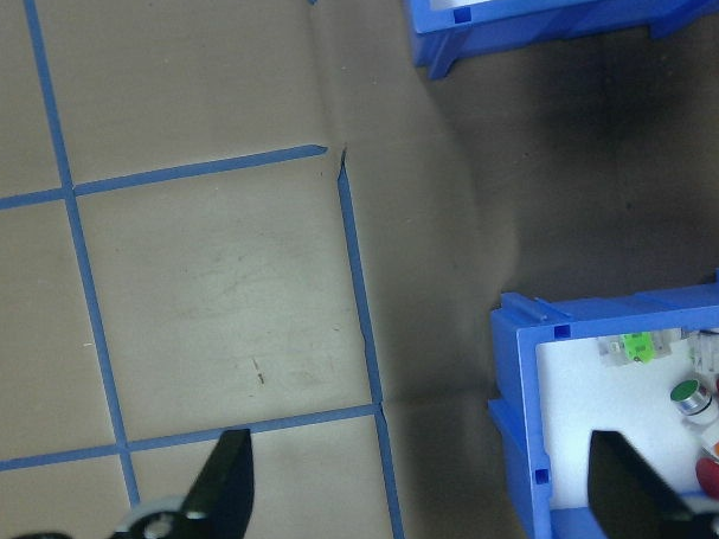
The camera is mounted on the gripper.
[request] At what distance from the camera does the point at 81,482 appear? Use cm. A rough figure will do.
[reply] Close to 52 cm.
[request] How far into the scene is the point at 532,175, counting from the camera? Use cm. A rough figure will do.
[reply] Close to 47 cm.
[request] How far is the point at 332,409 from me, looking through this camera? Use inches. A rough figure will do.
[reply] The camera is 20 in from the point at 332,409.
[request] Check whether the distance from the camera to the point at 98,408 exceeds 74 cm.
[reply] Nope.
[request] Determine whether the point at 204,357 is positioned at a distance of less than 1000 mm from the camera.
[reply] Yep.
